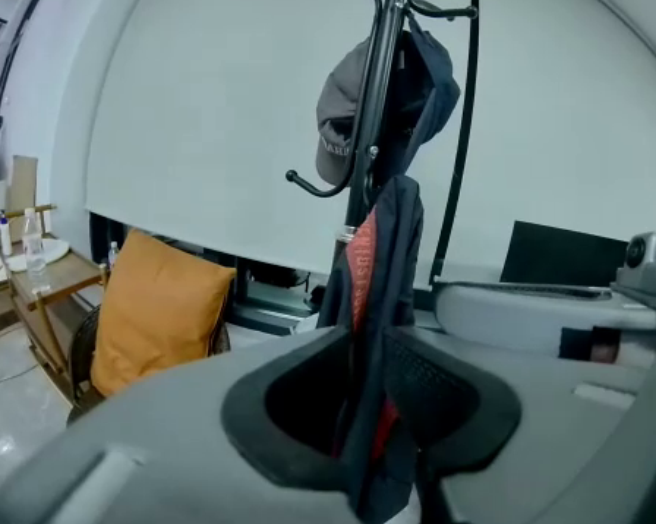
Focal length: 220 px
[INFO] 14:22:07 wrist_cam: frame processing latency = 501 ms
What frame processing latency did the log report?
The log reported a frame processing latency of 501 ms.
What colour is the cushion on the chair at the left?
The cushion is orange-tan.
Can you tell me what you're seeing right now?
I see a black coat stand with caps and a dark garment hanging on it, a cushioned chair and a small wooden table to the left, and a pale gripper in the foreground.
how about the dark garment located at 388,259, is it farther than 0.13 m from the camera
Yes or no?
yes
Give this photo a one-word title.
Indoors
